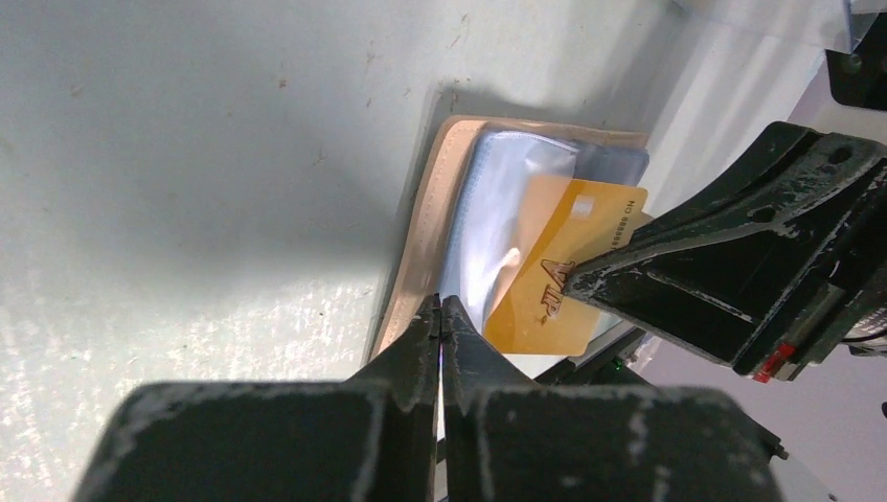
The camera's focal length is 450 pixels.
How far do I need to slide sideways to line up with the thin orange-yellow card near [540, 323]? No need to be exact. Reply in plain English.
Looks like 43 mm to the right.

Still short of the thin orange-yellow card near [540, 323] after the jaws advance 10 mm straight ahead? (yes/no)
Yes

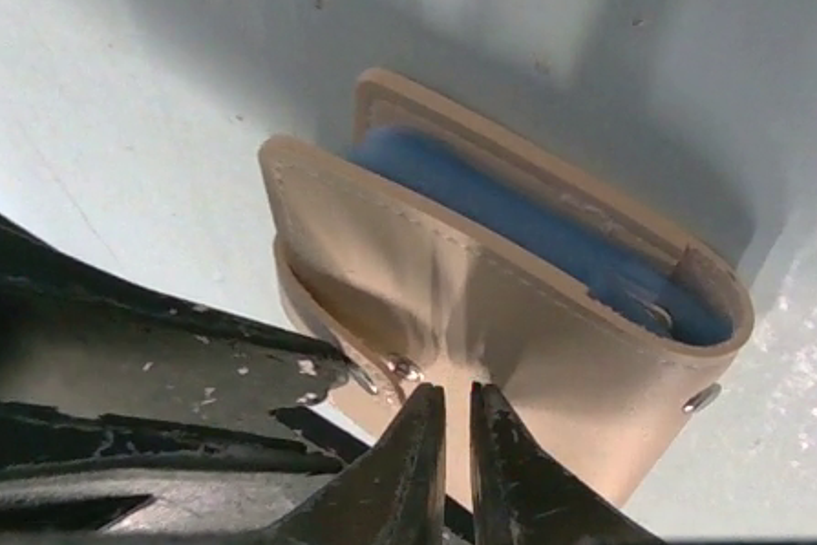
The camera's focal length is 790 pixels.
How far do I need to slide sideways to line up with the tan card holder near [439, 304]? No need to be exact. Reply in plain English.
Looks like 3 mm to the left.

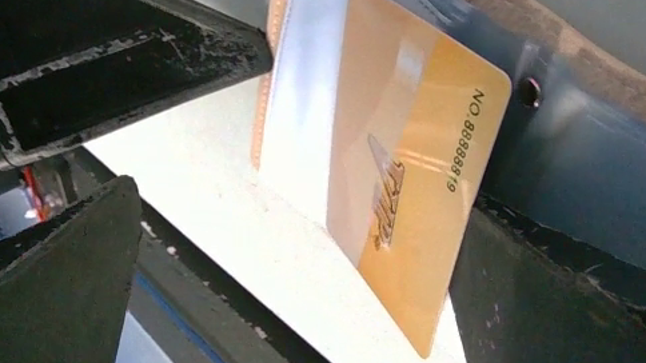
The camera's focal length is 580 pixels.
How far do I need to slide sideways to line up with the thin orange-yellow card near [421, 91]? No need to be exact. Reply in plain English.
Looks like 31 mm to the right.

